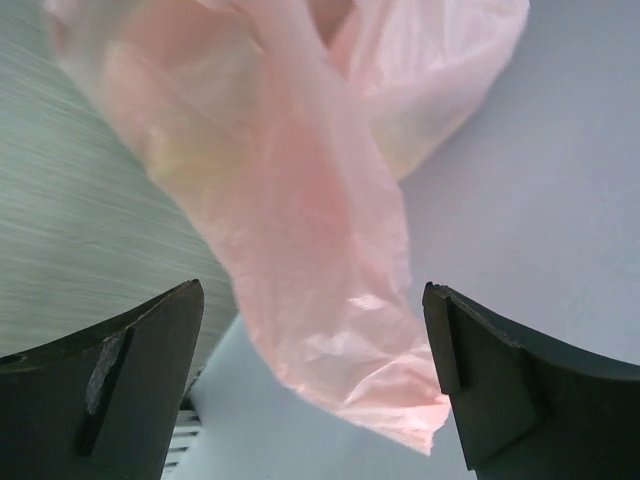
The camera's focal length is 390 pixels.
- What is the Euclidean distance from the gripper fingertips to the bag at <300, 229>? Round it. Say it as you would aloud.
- Two inches
